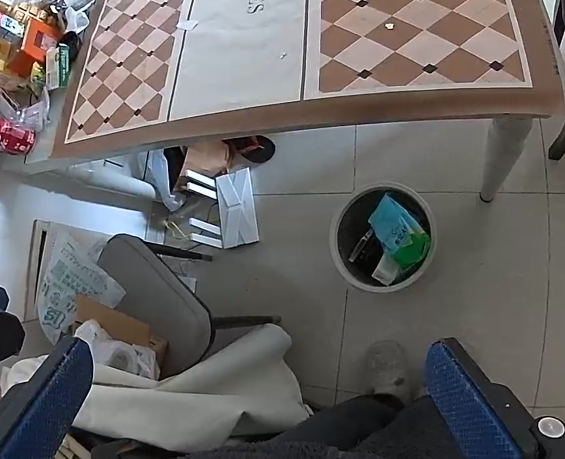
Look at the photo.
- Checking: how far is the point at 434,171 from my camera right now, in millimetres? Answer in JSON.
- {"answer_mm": 1225}
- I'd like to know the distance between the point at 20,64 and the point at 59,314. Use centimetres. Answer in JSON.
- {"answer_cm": 62.7}
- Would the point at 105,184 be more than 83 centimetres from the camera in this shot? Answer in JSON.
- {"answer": true}
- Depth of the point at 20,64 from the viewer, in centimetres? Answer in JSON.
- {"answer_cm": 78.3}
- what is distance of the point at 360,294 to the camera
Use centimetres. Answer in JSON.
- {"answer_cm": 125.3}
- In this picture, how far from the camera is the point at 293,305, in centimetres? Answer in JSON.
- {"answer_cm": 134.6}
